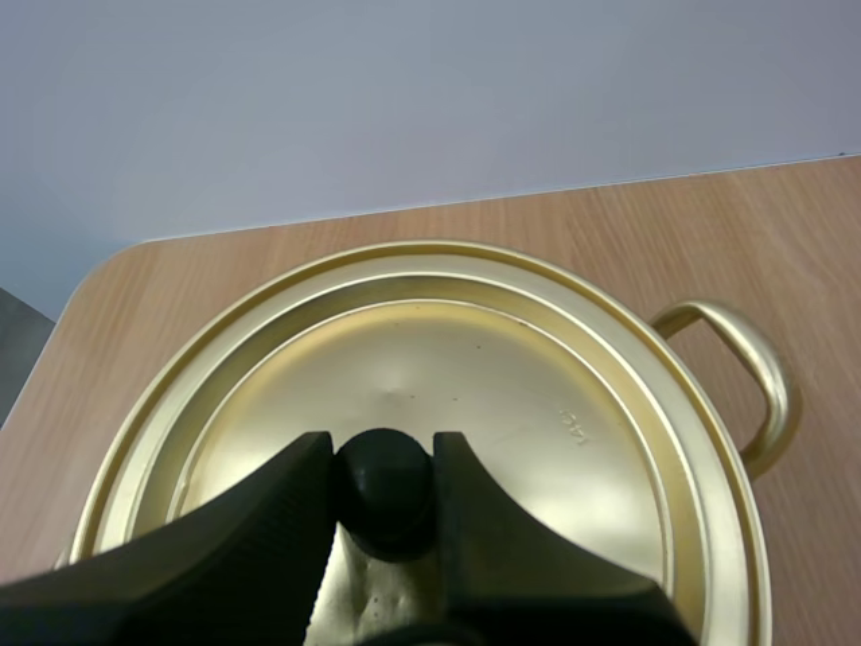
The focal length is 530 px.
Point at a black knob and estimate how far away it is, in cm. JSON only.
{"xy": [386, 482], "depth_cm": 10.6}
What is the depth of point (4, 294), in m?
0.451
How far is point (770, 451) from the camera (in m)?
0.136
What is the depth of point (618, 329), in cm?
15.0
